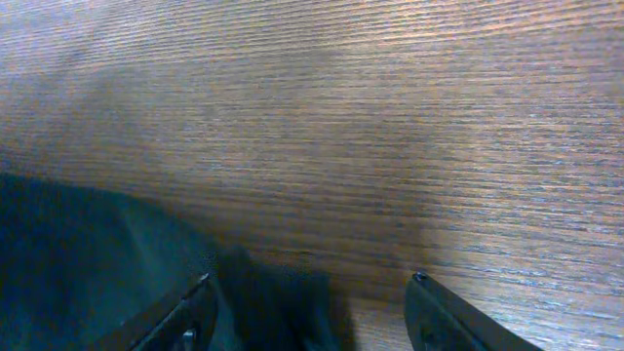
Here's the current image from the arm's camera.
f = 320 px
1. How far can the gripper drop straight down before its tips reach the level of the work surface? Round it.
3 cm
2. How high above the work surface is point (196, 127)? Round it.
0 cm
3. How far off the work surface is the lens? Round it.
13 cm
